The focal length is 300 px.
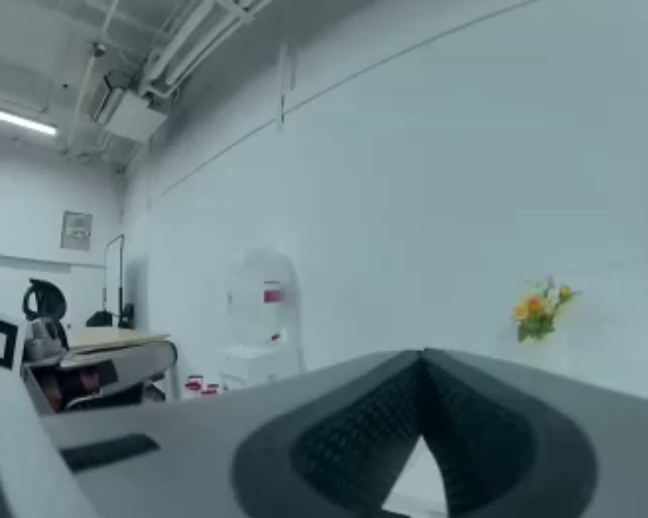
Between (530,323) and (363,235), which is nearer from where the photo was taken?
(530,323)

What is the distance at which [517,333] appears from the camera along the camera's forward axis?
2.594 feet

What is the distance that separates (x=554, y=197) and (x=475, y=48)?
66.4 cm

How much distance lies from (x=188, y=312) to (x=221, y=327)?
0.591m

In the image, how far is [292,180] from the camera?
1.562 metres

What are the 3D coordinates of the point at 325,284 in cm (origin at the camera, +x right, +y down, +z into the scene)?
(0.7, 11.4, 136.8)

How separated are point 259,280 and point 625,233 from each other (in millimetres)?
1422

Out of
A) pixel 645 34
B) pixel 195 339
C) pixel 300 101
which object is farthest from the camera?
pixel 195 339

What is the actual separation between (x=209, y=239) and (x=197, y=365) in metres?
0.976

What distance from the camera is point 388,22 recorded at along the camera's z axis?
45.09 inches

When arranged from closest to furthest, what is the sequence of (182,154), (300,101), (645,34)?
(645,34), (300,101), (182,154)

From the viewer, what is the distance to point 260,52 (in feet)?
6.416

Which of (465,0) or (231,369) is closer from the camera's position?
(465,0)

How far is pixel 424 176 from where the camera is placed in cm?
101.6

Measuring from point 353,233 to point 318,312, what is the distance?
40.5cm

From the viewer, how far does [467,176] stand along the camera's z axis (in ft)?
2.932

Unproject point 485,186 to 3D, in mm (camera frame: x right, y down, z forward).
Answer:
(518, -231, 850)

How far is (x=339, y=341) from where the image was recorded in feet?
4.293

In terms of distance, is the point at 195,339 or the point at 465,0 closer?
the point at 465,0

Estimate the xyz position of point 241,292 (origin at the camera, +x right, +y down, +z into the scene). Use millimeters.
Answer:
(-370, 151, 1400)

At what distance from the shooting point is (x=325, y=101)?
141.3cm

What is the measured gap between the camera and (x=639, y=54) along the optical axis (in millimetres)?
432

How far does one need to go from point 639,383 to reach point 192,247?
108.03 inches
